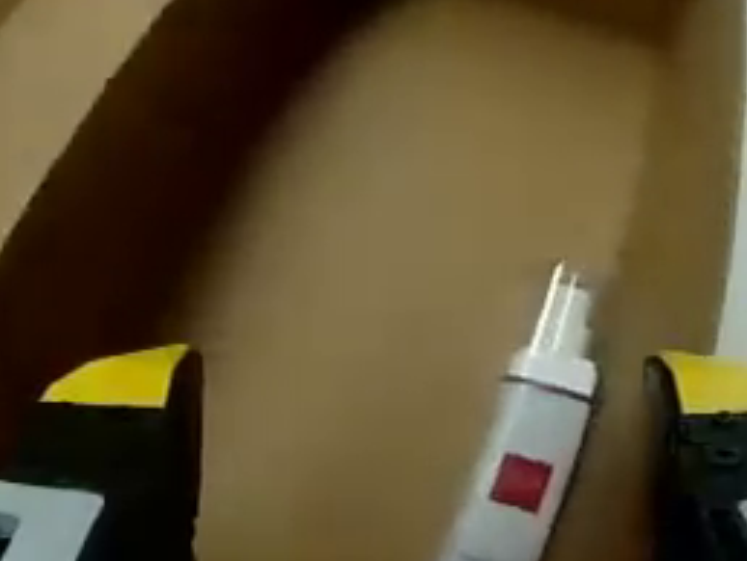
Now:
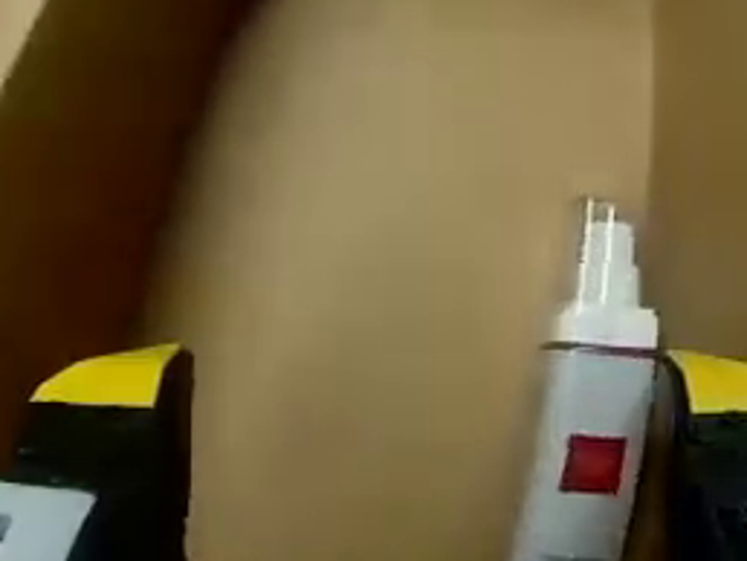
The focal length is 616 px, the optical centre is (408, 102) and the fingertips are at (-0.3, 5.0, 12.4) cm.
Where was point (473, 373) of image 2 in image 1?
[437, 395]
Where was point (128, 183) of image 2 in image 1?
[181, 199]
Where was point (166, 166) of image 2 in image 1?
[213, 193]
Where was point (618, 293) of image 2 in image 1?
[568, 345]
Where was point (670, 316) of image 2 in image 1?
[607, 370]
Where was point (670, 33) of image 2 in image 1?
[654, 147]
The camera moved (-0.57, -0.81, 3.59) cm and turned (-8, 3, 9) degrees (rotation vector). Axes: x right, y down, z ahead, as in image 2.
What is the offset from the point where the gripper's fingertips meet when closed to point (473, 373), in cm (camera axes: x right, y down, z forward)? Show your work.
In image 1: (437, 395)
Lens distortion: too large to triangulate
Depth ≈ 15.7 cm
Right of the camera ≈ 1.8 cm
Down from the camera ≈ 7.4 cm
Offset = (right, down, depth) - fingertips = (1.8, 7.4, 15.7) - (-0.3, 5.0, 12.4) = (2.1, 2.4, 3.3) cm
Would closing now pinch that exact spot? no
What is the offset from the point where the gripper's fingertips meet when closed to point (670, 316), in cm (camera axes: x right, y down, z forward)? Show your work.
In image 1: (607, 370)
Lens distortion: large, but it has little effect on this depth
Corrected for the turn = (607, 370) rotated by (8, -3, -9) degrees = (594, 241)
Disparity in x = 594 - 670 = -76 px
Pixels from centre = 594 - 408 = 186 px
Depth = (focal length · move right - pixels from centre · move ahead) / disparity = (616 · (-0.57) - 186 · 3.59) / (-76) = (-351.12 - 667.74) / (-76) = -1018.86 / (-76) = 13.4 cm
Right of the camera ≈ 6.4 cm
Down from the camera ≈ 5.2 cm
Offset = (right, down, depth) - fingertips = (6.4, 5.2, 13.4) - (-0.3, 5.0, 12.4) = (6.7, 0.2, 1.0) cm
Would closing now pinch that exact spot? no
